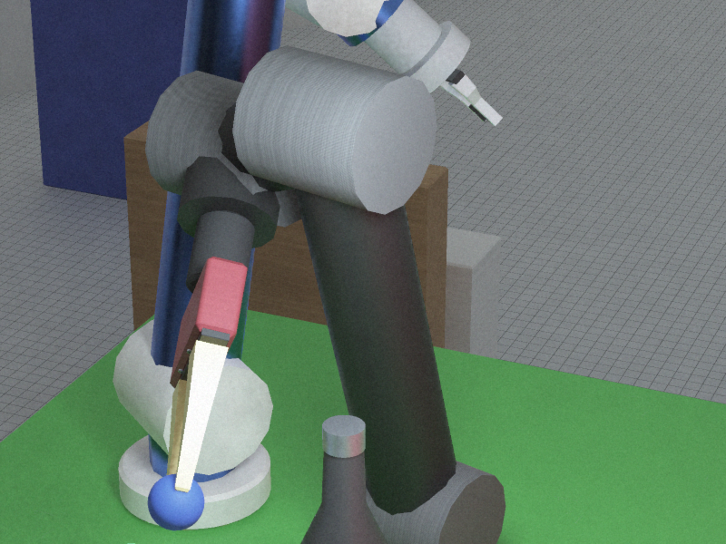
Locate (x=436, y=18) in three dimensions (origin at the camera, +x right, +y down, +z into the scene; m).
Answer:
(0.195, -0.670, 5.156)

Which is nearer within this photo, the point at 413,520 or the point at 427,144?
the point at 427,144

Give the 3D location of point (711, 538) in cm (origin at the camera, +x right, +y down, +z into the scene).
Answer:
(31.8, 24.3, 177.8)

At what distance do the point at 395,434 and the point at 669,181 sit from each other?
2688 mm

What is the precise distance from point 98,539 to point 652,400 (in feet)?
1.968

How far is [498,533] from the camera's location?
1652 millimetres

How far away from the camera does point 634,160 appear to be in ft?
13.911

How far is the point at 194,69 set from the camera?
65.47 inches

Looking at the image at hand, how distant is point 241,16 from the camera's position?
5.368 feet

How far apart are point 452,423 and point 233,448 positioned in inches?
11.13

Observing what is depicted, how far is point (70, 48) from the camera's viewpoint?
393.7 centimetres

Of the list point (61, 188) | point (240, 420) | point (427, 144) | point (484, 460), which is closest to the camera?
point (427, 144)

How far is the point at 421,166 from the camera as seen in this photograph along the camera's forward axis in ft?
4.620

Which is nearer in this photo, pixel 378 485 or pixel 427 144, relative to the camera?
pixel 427 144

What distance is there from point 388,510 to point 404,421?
0.104 m

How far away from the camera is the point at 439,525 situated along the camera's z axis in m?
1.574

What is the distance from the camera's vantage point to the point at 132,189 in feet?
10.158

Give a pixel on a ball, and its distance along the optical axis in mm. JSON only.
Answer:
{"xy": [175, 504], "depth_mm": 1351}
